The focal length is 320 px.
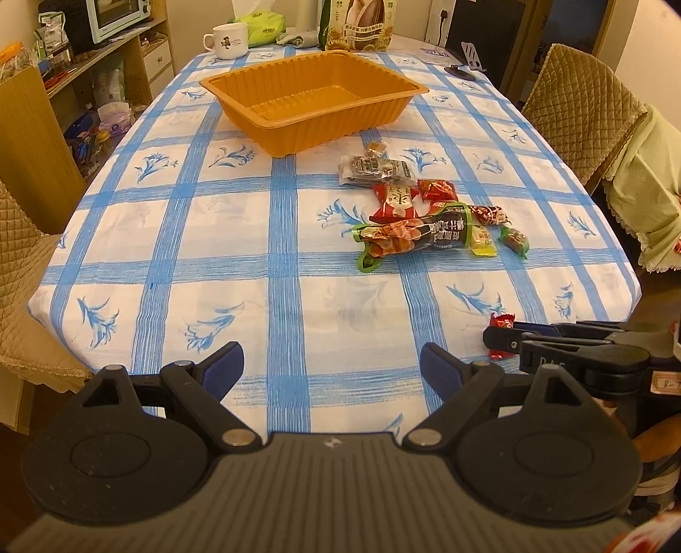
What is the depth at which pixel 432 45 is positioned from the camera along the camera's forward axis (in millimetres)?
827

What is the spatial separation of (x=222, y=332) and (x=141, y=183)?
23.6 cm

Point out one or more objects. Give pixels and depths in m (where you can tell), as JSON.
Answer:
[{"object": "white mug", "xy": [227, 41], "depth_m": 0.555}, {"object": "small red candy", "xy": [502, 320]}, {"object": "sunflower-seed bag", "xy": [362, 21], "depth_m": 0.591}, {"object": "empty orange tray", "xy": [315, 64], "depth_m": 0.464}]

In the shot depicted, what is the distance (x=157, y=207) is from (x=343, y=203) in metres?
0.206

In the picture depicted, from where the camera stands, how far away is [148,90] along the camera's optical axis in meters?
1.012

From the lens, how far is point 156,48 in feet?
3.198

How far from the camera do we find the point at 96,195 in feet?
1.047

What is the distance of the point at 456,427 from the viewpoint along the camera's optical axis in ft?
0.201

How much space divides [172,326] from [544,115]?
1.214 m

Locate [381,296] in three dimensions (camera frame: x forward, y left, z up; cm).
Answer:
(26.7, -4.2, -2.3)

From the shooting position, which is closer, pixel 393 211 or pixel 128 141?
pixel 393 211

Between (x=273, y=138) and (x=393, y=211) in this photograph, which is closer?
(x=393, y=211)

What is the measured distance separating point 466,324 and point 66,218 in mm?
1146

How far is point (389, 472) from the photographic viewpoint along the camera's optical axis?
5.0cm

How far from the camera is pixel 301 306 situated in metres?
0.255

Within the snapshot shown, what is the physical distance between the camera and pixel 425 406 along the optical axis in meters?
0.214

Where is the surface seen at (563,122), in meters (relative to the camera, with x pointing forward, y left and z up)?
(0.762, -0.772, 0.487)

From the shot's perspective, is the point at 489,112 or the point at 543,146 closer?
the point at 543,146
